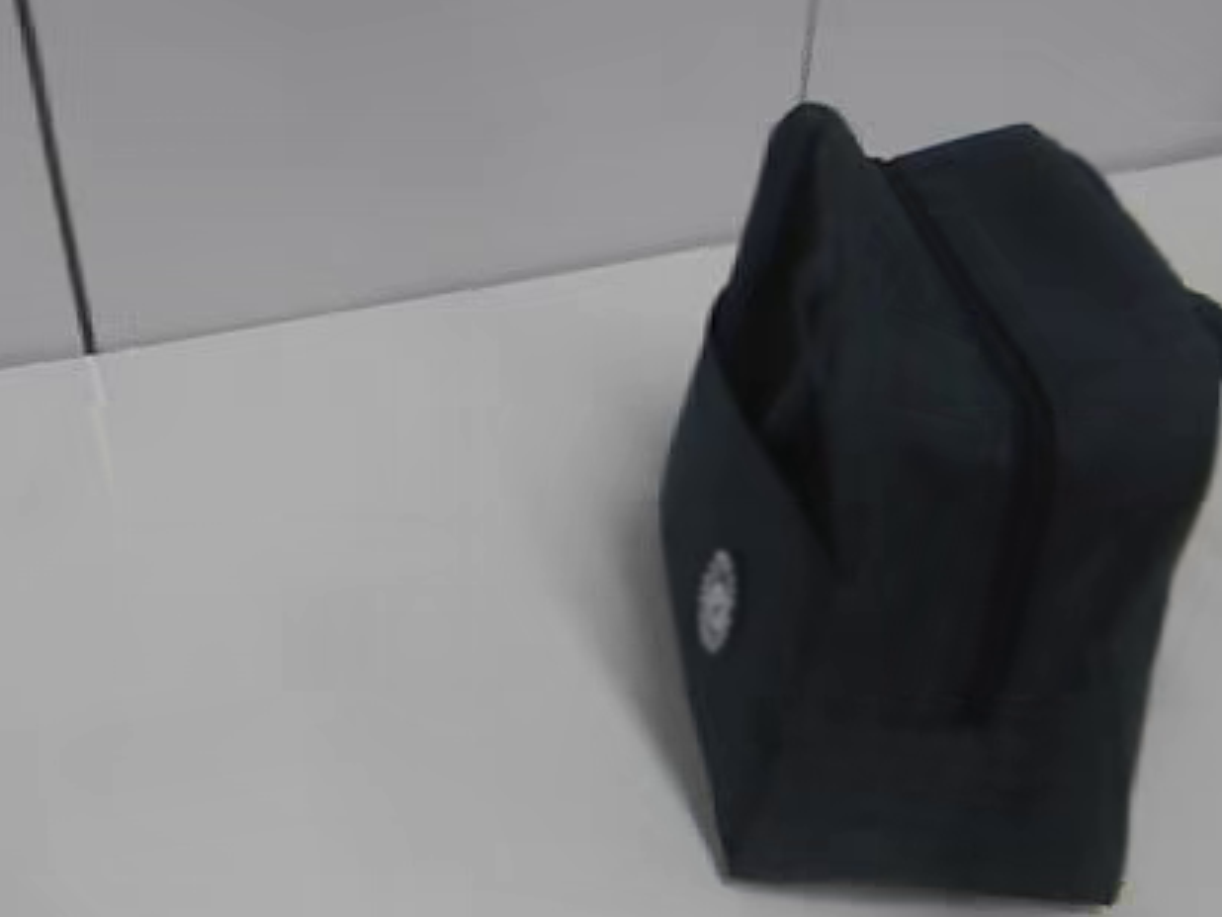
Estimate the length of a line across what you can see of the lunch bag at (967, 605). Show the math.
Real span ≈ 19.7 cm
Edges: (871, 889), (1109, 189)
Span in the image = √((1109 - 871)² + (889 - 189)²) = 739 px
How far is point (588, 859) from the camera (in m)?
0.417
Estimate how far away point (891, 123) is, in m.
0.722
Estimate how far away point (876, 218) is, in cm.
37.1
